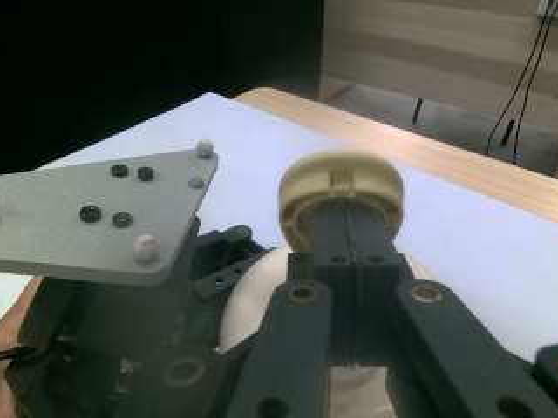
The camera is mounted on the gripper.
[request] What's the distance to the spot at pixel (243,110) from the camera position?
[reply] Approximately 19.5 inches.
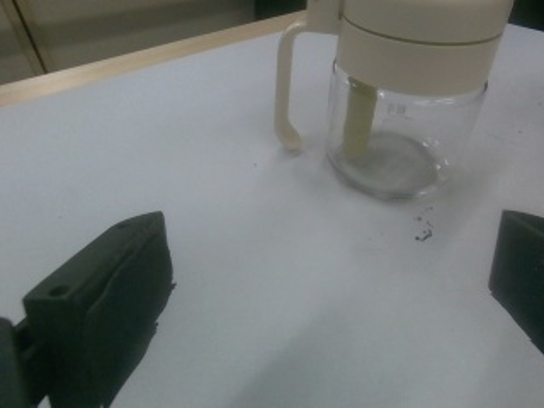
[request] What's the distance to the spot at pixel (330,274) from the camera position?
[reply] Approximately 7.2 inches.
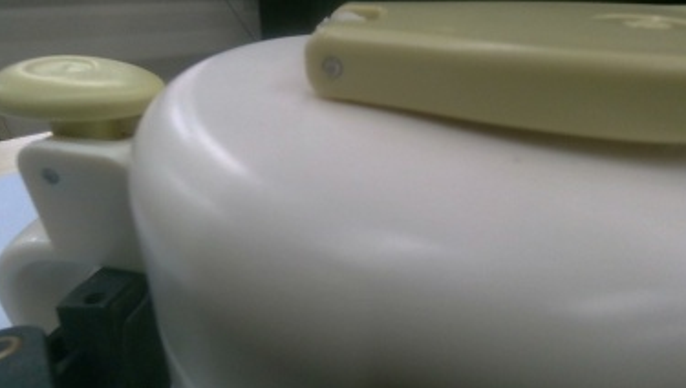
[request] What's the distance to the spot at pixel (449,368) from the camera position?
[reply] Approximately 1.6 inches.
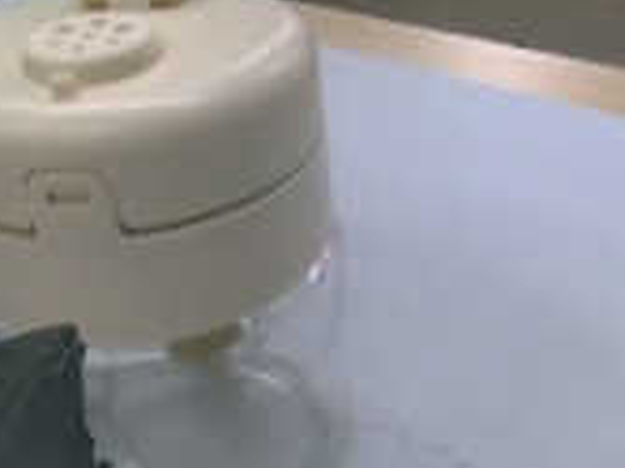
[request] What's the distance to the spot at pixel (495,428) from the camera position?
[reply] Approximately 8.7 inches.
